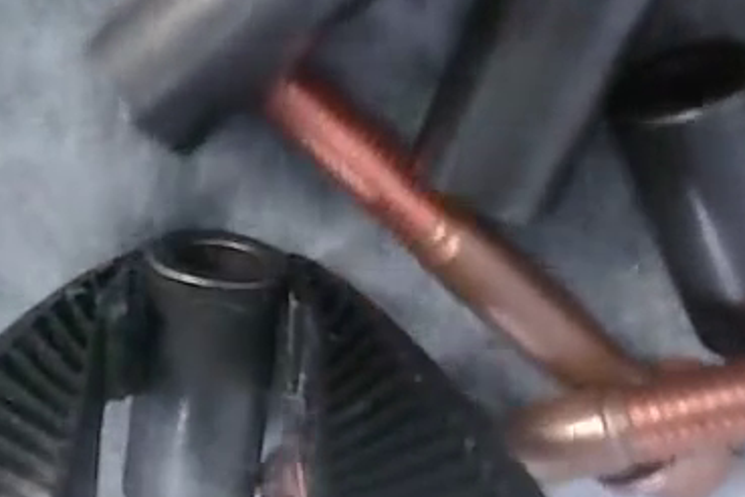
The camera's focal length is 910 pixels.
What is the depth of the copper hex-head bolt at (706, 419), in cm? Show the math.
Physical size ~ 1.1 cm
Edges: (696, 369), (713, 450)
Apparent size = sqrt((713 - 696)**2 + (450 - 369)**2) = 83 px
Distance = focal length * physical size / apparent size = 910 * 1.1 / 83 = 12.1 cm
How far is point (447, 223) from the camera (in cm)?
13.1
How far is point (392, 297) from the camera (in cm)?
14.4
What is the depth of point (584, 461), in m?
0.129
